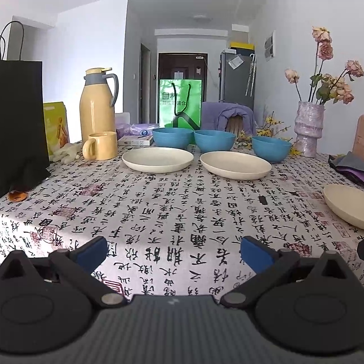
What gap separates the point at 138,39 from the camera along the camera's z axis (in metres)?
2.982

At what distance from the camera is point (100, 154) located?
0.593m

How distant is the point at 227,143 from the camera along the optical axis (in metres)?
0.656

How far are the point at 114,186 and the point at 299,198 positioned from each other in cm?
39.7

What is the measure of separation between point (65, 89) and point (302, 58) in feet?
10.547

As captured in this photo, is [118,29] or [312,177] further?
[118,29]

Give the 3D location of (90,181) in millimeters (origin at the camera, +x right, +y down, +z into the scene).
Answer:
(-210, -3, 448)

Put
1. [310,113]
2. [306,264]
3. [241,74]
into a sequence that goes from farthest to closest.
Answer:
[241,74] > [310,113] > [306,264]

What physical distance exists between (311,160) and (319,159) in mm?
68

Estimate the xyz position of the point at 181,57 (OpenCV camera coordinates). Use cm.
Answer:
(1.4, -298.8, 437.3)

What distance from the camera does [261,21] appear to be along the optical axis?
2.174 metres

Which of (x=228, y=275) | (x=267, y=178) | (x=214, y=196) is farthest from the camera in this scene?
(x=267, y=178)

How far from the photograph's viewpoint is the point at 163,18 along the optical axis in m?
3.205

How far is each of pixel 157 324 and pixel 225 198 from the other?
361mm

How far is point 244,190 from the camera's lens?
437 mm

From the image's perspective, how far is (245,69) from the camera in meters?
2.839

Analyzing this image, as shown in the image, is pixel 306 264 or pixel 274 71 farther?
pixel 274 71

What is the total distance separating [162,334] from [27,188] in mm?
486

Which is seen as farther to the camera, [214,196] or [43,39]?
[43,39]

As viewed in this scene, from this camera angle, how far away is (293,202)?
1.273ft

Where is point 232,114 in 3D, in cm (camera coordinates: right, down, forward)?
(35.7, -47.1, 139.3)

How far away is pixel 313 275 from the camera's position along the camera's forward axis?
0.212ft

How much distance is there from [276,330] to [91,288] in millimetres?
60
